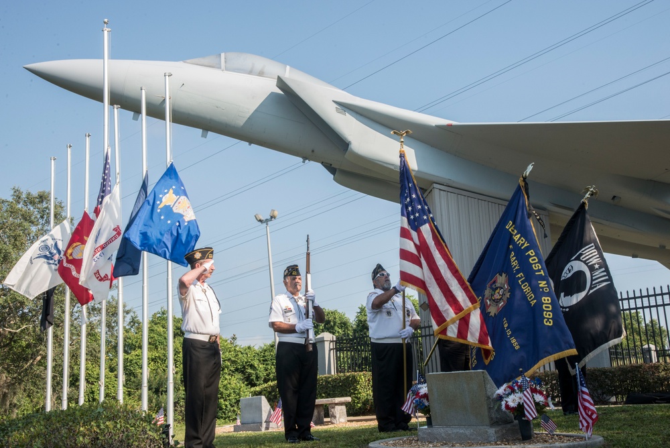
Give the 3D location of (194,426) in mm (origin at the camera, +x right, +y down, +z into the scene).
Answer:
(-1263, 1824, 5492)

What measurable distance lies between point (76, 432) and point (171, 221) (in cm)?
324

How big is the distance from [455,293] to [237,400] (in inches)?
791

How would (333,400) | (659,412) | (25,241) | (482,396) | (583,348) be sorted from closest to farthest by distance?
(482,396) < (583,348) < (659,412) < (333,400) < (25,241)

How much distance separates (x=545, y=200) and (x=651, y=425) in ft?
22.0

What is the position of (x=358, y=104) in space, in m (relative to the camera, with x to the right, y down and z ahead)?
(0.42, -2.17, 11.16)

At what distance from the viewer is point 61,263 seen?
10.3 meters

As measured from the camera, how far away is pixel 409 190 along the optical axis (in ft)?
21.2

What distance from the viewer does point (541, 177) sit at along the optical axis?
11930 mm

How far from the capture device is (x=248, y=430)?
1112 cm

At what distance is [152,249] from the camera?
7.62m

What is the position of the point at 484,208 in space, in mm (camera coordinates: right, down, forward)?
(2889, -291, 11773)

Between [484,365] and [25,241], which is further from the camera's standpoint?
[25,241]

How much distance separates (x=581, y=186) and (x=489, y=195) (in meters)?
1.95

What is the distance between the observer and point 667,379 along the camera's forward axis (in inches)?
413

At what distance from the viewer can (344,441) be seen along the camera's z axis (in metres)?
5.98

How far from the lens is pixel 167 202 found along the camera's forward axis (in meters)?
7.99

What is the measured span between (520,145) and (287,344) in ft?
21.6

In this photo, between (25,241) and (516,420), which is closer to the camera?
(516,420)

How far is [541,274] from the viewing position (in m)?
5.67

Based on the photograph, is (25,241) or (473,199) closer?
(473,199)

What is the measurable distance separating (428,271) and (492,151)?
6.07 meters

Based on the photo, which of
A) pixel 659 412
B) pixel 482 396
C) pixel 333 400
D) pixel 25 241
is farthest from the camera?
pixel 25 241
